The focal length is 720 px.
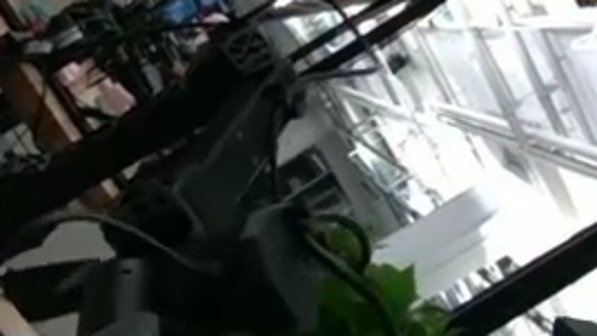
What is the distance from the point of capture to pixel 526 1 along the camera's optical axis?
4.338 metres

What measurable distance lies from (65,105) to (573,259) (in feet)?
4.522

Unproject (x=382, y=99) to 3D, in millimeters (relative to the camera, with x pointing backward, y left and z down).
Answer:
(-5787, -663, -535)

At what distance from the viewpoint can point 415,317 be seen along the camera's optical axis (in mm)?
573

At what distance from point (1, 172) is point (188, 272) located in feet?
1.149

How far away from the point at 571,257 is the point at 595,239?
0.107ft

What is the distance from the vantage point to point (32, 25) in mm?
1859

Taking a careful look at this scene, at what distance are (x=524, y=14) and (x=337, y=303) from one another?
13.666 ft

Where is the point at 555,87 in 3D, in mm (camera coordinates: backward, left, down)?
(-4641, -1641, -503)

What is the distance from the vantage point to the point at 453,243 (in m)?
5.099

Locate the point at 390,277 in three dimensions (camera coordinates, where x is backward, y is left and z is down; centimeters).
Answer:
(-57.2, -7.4, 8.8)

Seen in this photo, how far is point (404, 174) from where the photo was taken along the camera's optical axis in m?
5.611

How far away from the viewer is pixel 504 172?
18.078ft

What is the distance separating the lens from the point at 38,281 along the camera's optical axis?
2.358 ft

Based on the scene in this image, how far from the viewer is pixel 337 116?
18.715ft

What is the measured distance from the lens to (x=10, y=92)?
1.685 meters
